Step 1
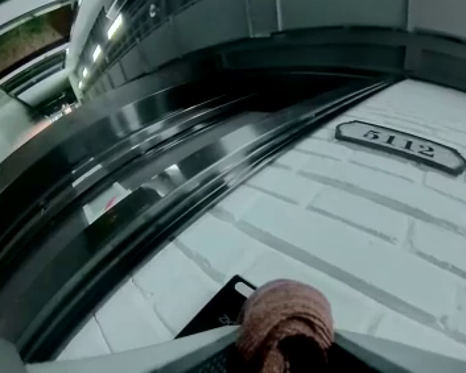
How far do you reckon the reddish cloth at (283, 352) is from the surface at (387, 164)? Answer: 32.7 cm
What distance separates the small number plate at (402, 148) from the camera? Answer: 28.2 cm
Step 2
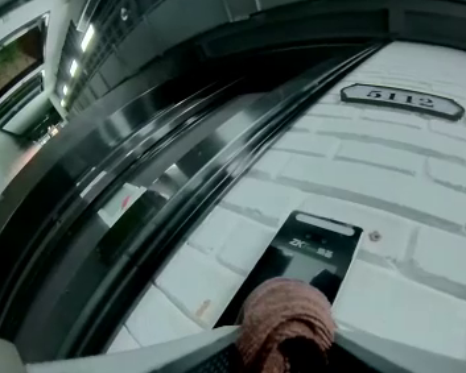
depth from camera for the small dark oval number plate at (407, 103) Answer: 29.5 cm
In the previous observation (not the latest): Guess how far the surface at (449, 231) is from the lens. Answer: 13.9 cm
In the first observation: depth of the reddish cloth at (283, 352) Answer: 6.4 cm
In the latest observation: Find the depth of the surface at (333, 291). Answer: 11.2 cm
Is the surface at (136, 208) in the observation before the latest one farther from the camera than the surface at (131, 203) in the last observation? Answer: No
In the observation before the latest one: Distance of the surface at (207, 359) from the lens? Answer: 6.0 cm
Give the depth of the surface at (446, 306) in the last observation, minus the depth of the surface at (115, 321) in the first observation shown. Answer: -9.8 cm
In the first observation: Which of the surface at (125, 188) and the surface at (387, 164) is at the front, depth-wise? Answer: The surface at (387, 164)
